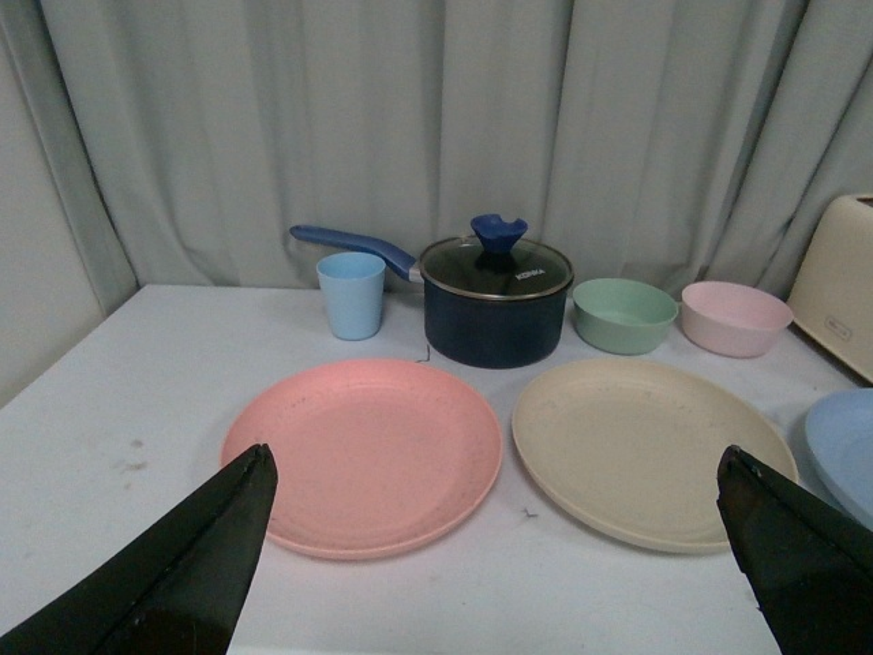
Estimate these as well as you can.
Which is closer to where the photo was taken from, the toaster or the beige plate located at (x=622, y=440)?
The beige plate is the nearer one.
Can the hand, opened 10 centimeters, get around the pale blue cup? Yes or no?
Yes.
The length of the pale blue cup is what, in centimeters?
About 10.0 centimeters, I think.
